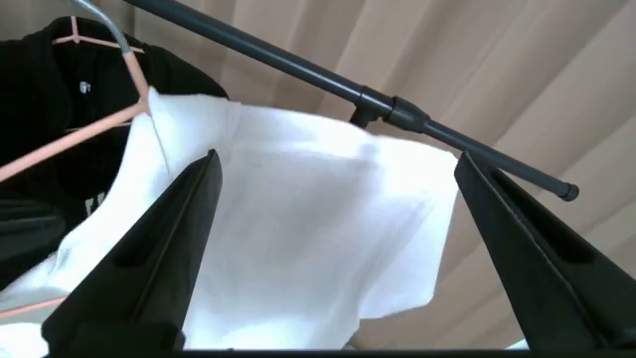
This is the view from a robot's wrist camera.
> The spot at pixel (471,97) is how far from the camera?
About 0.641 metres.
> Which would the camera see as farther away: the spot at pixel (58,196) or the spot at pixel (292,35)?
The spot at pixel (292,35) is deeper.
> Give me the depth of the spot at pixel (416,75).
The spot at pixel (416,75) sits about 0.650 metres away.
> Find the distance between the spot at pixel (286,20) and the camera.
Roughly 0.641 metres from the viewpoint.
> depth of the spot at pixel (473,74)
0.614 metres from the camera.
> Give me the range from the camera to the spot at pixel (387,77).
Maybe 0.667 metres.
